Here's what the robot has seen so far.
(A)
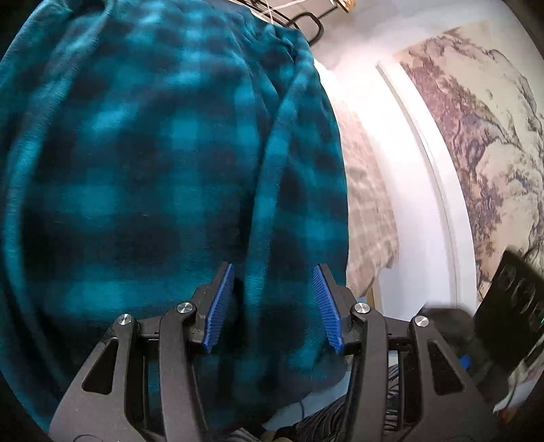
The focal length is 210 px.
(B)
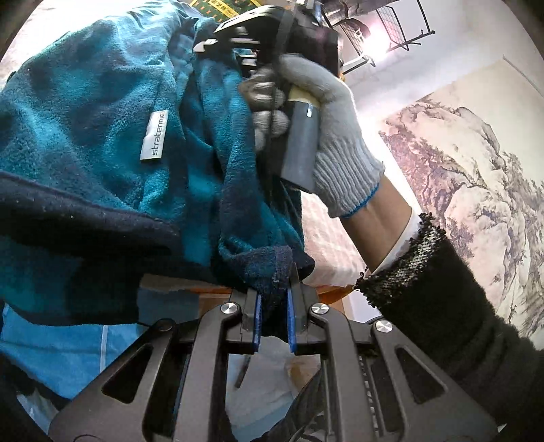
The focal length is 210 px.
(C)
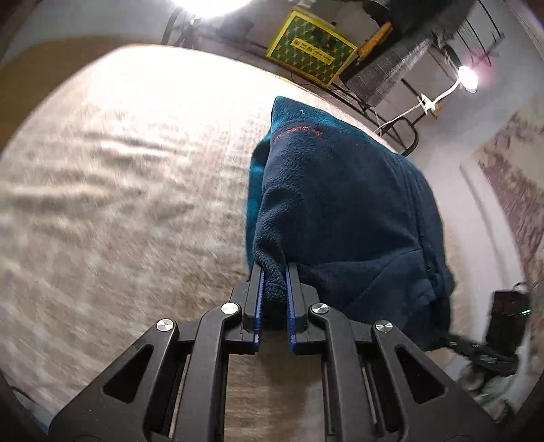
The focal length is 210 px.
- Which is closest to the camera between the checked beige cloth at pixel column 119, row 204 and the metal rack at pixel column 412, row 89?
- The checked beige cloth.
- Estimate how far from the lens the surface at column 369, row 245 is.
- Roughly 6 inches.
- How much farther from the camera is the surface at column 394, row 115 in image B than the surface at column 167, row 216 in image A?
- 43 inches.
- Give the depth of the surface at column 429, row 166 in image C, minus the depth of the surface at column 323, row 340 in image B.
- 47 inches.
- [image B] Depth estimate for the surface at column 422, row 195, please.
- Roughly 39 inches.
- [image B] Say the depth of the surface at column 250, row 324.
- Roughly 3 inches.
